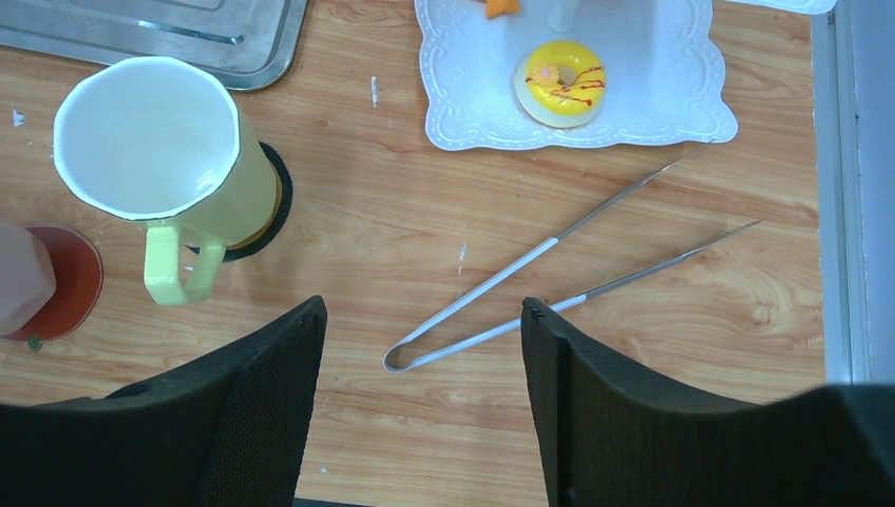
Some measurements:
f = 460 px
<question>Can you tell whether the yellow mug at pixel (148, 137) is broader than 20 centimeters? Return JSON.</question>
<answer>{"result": false}</answer>
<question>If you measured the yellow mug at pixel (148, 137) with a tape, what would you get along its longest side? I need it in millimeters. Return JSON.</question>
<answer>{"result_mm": 136}</answer>
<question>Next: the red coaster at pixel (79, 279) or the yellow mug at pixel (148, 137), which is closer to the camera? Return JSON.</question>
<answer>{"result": "yellow mug"}</answer>
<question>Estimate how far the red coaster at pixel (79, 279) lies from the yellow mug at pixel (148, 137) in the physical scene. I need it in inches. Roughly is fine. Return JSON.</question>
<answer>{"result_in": 5}</answer>
